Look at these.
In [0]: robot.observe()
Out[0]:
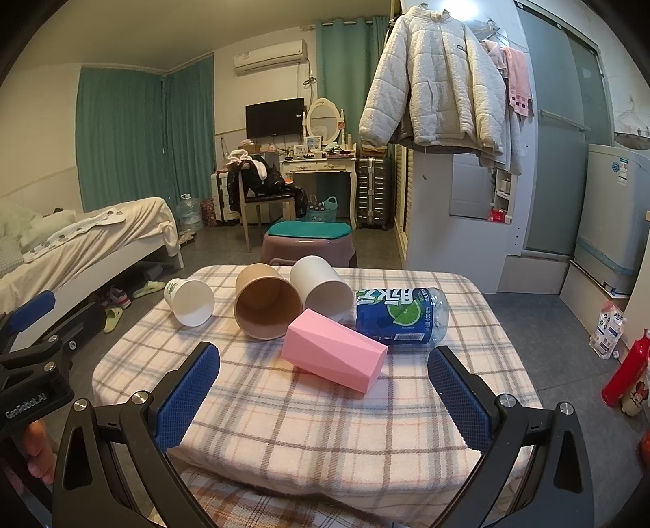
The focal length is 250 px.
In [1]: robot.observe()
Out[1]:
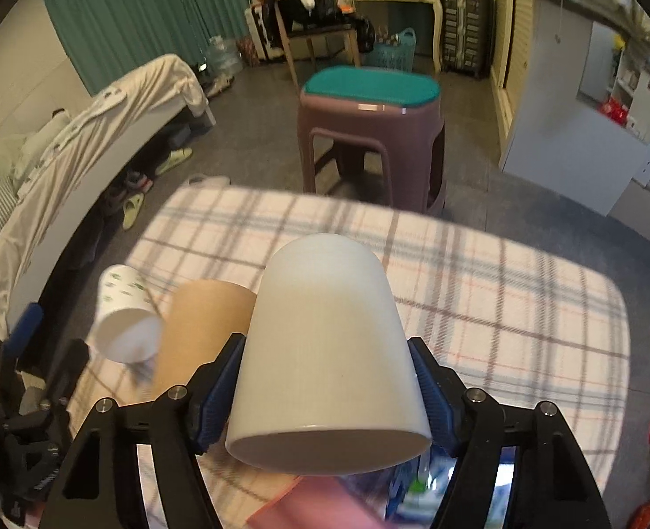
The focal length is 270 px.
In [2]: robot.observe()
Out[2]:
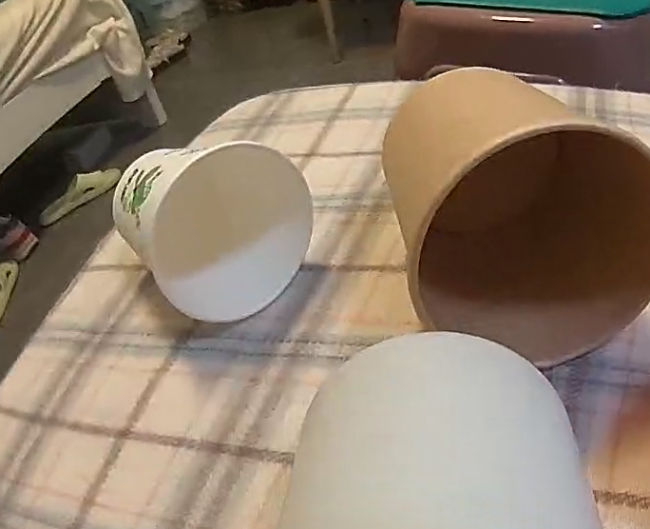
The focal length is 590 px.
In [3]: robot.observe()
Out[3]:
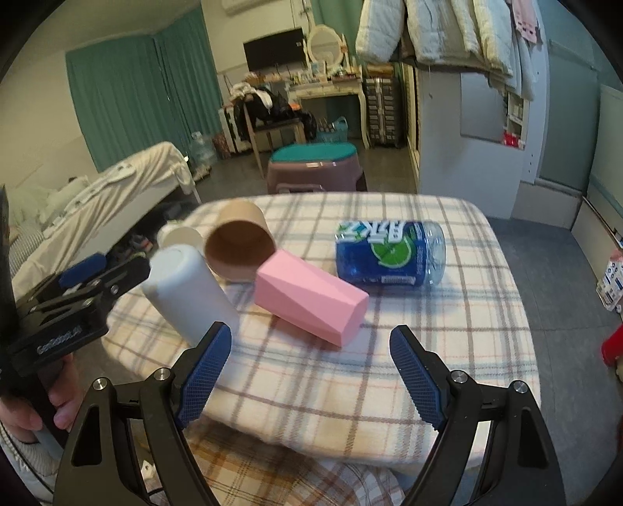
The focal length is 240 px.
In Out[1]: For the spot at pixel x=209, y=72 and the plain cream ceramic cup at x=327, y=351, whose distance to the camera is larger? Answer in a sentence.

Between the spot at pixel x=209, y=72 and the plain cream ceramic cup at x=327, y=351, the one lying at greater depth is the spot at pixel x=209, y=72.

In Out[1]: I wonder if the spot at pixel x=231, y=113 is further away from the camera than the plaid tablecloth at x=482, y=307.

yes

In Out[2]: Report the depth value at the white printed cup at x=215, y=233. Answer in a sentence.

The photo places the white printed cup at x=215, y=233 at a depth of 0.228 metres.

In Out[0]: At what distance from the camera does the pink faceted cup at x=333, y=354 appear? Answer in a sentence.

The pink faceted cup at x=333, y=354 sits 0.227 metres from the camera.

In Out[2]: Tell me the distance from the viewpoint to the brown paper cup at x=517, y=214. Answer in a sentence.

Relative to the camera, the brown paper cup at x=517, y=214 sits at a depth of 0.230 metres.

